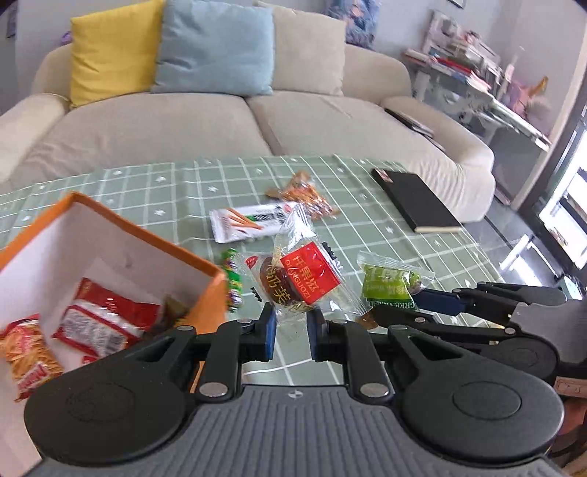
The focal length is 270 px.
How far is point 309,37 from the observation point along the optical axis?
896mm

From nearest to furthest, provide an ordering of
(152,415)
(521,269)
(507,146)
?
1. (152,415)
2. (521,269)
3. (507,146)

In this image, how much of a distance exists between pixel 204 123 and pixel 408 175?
0.538m

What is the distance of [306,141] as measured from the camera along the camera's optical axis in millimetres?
671

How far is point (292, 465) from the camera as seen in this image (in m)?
0.038

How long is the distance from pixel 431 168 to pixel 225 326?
2.990ft

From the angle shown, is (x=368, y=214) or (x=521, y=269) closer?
(x=368, y=214)

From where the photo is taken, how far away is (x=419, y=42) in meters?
1.250

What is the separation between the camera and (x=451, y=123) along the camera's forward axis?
1.029 metres

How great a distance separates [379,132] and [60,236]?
882 mm

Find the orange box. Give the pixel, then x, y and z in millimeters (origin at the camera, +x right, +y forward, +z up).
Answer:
[154,239], at (-119, 211, 5)

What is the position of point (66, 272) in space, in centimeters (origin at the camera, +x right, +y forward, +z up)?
(-27.9, 24.7, -3.4)

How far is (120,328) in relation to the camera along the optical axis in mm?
228

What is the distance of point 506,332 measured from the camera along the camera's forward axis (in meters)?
0.121

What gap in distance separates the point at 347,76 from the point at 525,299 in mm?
1279

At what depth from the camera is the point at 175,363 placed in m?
0.070

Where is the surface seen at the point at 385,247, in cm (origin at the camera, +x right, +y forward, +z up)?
(14.9, 43.4, -0.4)

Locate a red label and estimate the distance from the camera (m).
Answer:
(306, 277), 0.131 m

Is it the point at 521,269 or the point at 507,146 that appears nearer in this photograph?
the point at 521,269
